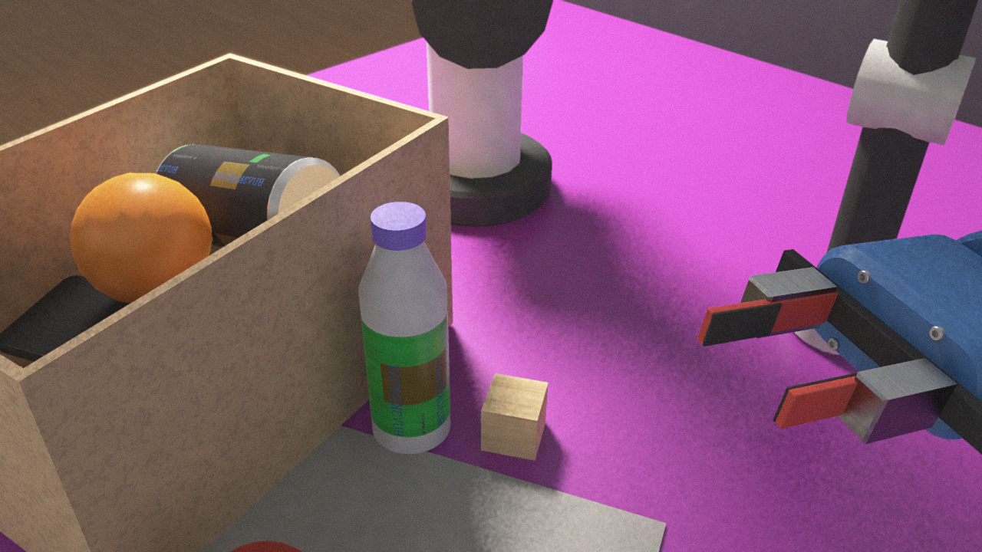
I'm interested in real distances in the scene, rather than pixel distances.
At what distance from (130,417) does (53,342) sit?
133 millimetres

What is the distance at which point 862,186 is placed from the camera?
562mm

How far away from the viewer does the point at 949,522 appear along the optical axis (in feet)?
1.642

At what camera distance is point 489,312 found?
0.661 metres

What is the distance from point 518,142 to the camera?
77.3 centimetres

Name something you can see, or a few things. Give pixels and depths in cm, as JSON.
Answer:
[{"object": "cube", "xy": [514, 416], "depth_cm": 51.9}]

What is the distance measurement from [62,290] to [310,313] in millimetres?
171

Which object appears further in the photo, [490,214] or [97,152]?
[490,214]

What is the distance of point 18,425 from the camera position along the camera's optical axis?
37.1 centimetres

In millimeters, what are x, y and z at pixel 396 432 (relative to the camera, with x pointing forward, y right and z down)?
(528, -59, 97)

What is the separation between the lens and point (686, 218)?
77.8 centimetres

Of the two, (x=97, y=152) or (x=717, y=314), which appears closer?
(x=717, y=314)

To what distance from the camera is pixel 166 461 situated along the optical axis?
42.9cm

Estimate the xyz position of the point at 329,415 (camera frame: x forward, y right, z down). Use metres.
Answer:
(0.542, -0.103, 0.089)

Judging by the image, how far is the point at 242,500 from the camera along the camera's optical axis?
0.494 m

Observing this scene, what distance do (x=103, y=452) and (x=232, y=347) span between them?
0.081 metres

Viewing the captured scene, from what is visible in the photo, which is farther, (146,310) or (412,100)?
(412,100)

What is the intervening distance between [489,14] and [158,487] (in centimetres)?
42.2
